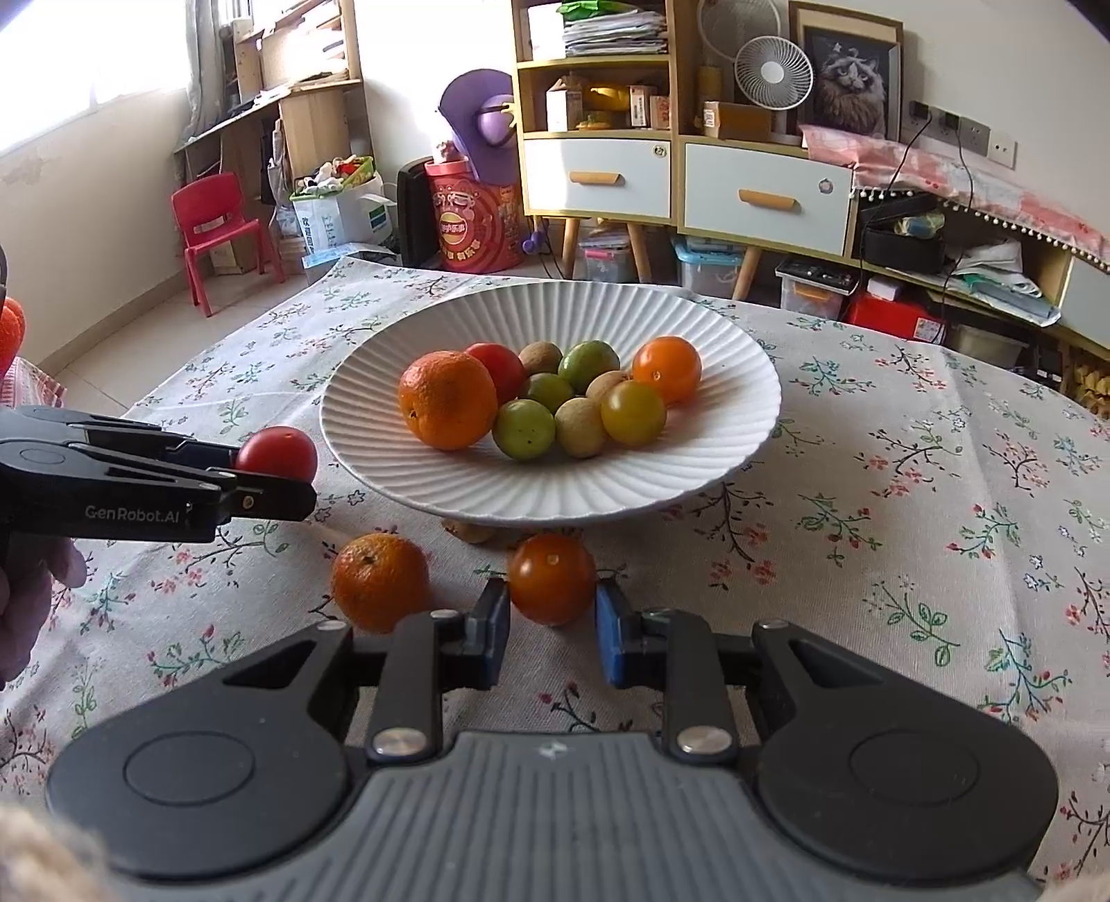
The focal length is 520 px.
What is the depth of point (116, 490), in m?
0.11
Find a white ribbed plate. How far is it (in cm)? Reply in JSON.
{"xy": [719, 430], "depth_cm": 20.5}
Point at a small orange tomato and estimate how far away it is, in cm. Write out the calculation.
Location: (668, 361)
Endpoints: (642, 347), (696, 387)
Span in the image = sqrt((696 - 642)^2 + (387 - 347)^2) = 67 px
Actual span: about 3.1 cm
Distance = focal length * actual span / span in the image = 520 * 3.1 / 67 = 24.1 cm
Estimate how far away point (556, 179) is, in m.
1.09
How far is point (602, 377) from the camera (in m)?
0.24
